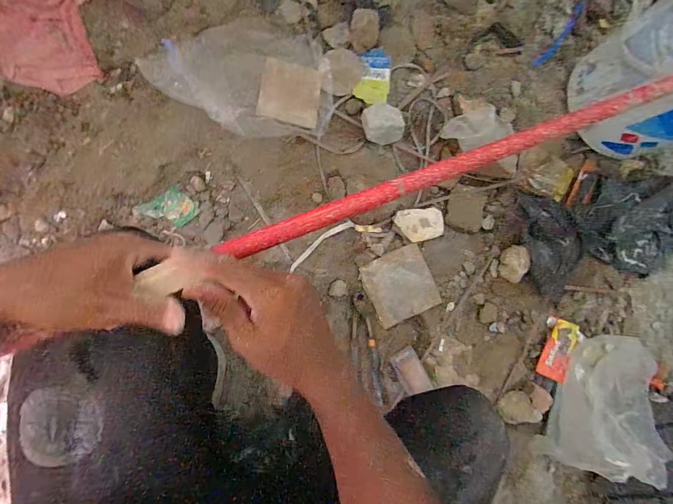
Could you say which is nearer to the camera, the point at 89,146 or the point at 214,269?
the point at 214,269

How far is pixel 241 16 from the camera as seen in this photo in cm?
62.1

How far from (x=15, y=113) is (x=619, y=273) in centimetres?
124.7

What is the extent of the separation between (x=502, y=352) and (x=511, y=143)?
21.06 inches

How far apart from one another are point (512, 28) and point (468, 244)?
499 millimetres

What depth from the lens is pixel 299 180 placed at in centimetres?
66.9

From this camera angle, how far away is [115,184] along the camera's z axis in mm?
597

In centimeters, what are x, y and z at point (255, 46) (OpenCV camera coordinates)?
(-15.0, -38.2, 62.7)

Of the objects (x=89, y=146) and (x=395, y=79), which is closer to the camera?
(x=89, y=146)

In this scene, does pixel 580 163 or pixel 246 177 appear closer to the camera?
pixel 246 177

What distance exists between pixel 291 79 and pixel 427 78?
0.961 feet

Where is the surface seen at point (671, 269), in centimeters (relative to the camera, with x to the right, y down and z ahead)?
(77.8, 4.2, 78.4)

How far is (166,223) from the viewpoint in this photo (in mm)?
618

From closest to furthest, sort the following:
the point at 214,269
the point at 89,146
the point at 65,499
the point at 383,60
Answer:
the point at 214,269 < the point at 65,499 < the point at 89,146 < the point at 383,60

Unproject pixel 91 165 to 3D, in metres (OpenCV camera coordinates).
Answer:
(-0.429, -0.151, 0.590)

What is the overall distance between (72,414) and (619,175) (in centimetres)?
105.9

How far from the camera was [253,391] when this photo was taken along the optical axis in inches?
13.61

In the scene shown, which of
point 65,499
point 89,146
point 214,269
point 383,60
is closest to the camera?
point 214,269

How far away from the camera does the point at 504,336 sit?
0.719 metres

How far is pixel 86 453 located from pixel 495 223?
2.438 feet

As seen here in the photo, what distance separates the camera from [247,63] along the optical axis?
0.620 meters

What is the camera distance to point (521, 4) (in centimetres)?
76.3

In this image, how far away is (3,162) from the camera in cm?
57.5
